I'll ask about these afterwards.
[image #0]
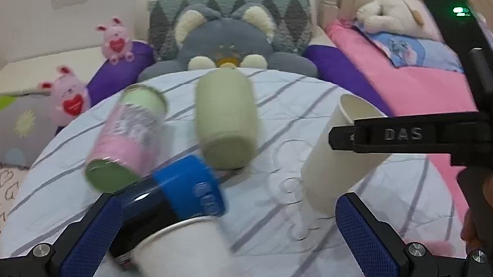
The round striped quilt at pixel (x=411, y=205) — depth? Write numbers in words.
Twenty-two centimetres
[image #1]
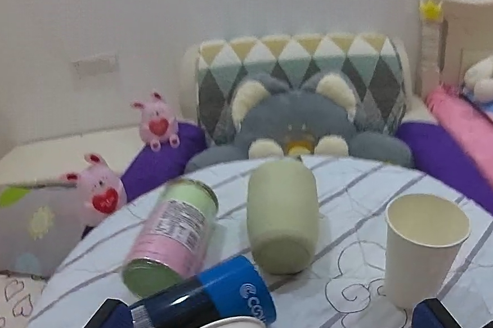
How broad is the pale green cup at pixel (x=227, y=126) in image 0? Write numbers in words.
Seven centimetres
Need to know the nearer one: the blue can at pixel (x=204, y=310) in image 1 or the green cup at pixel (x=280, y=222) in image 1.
The blue can
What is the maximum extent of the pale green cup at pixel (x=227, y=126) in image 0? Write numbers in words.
Twelve centimetres
